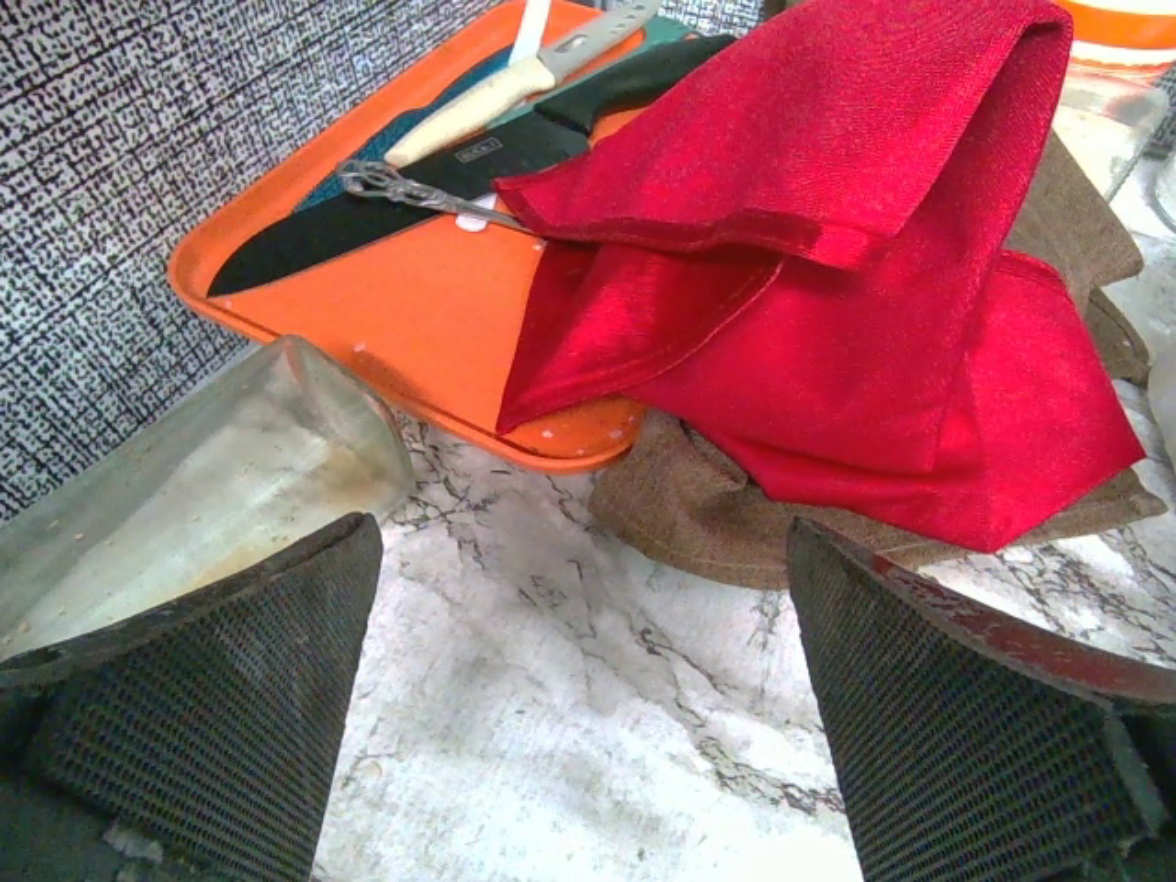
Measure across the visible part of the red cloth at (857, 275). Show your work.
True size ≈ 19.1 cm
Edges: (537, 275), (1057, 275)
Apparent size = 1057 − 537 = 520 px
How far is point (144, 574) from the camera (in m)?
0.228
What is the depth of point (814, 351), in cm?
19.8
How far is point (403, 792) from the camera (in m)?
0.197
